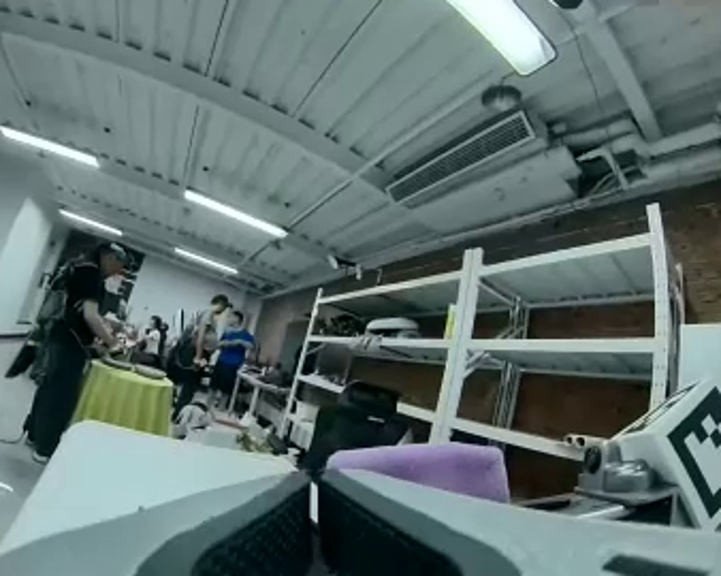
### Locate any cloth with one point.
[423, 470]

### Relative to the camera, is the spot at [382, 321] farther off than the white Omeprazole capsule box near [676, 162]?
This image doesn't seem to have a white Omeprazole capsule box in it.

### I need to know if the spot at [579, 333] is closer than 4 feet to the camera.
no

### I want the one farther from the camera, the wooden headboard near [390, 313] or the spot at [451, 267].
I can't answer that: there isn't a wooden headboard in the photo.

